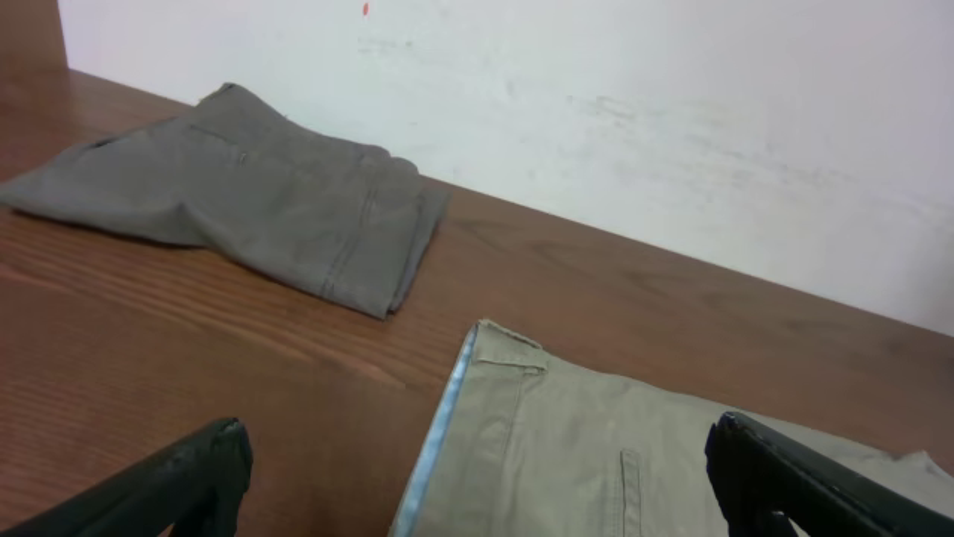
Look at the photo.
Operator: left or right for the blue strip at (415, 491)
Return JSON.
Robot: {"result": "left"}
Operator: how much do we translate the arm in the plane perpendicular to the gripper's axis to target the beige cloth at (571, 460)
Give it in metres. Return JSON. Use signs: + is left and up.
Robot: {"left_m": -0.054, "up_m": -0.156}
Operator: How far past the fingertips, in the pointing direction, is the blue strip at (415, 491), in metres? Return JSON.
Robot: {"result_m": 0.110}
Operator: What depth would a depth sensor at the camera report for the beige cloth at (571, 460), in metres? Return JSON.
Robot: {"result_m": 0.287}
